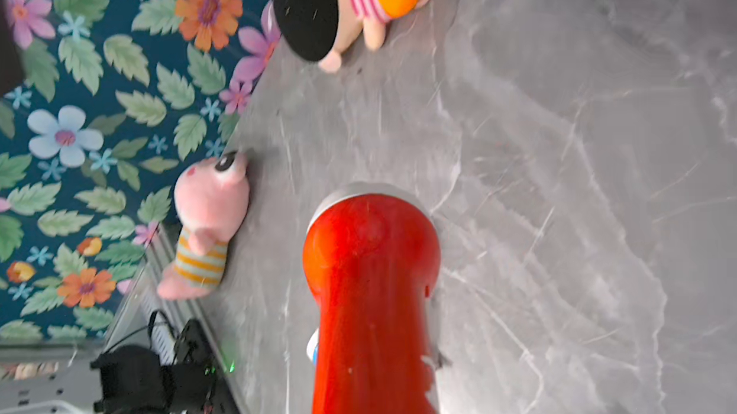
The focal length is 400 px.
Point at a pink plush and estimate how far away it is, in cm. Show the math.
Pixel: (212, 187)
Opposite edges: (194, 297), (218, 157)
Span in the image = √((218 − 194)² + (297 − 157)²) = 142 px
Actual span ≈ 18.8 cm
Depth = focal length × actual span / span in the image = 400 × 18.8 / 142 = 53.0 cm
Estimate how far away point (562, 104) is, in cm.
33.9
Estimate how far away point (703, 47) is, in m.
0.29
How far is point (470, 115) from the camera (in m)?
0.39
